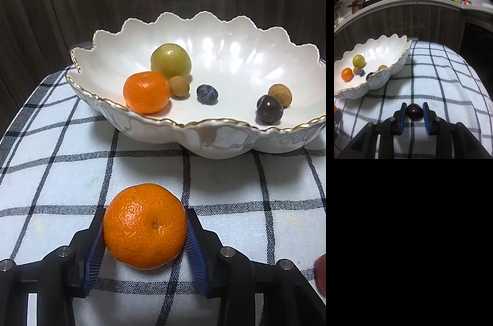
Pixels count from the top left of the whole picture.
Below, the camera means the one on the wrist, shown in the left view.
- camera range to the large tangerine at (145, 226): 8.9 cm
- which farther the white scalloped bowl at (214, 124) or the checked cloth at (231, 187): The checked cloth
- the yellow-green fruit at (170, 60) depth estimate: 19.9 cm
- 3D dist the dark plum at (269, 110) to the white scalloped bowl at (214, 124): 10.7 cm
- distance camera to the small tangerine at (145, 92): 17.2 cm
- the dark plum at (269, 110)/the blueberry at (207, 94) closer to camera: The dark plum
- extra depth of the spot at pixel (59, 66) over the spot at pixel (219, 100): 44.6 cm
